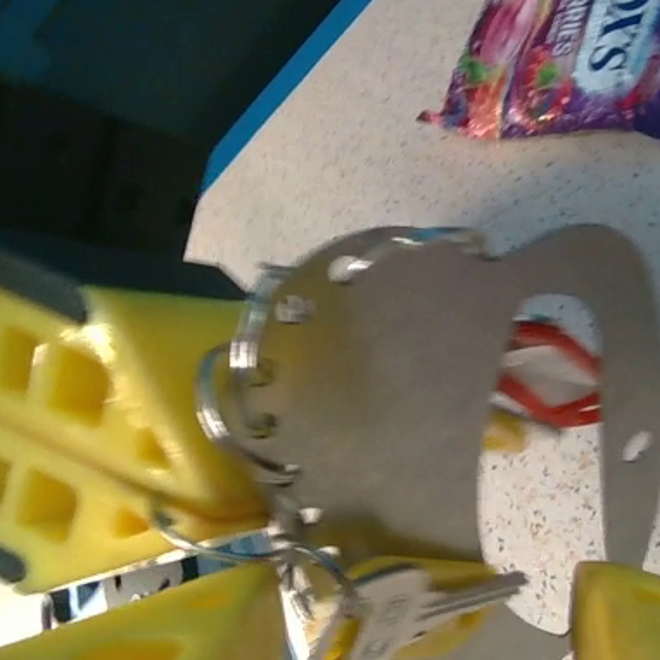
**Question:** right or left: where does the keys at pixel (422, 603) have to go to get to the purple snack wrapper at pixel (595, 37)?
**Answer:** right

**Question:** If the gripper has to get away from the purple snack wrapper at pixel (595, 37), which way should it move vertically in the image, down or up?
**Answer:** down

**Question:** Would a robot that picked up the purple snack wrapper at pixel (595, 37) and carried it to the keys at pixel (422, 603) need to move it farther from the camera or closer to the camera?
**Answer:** closer

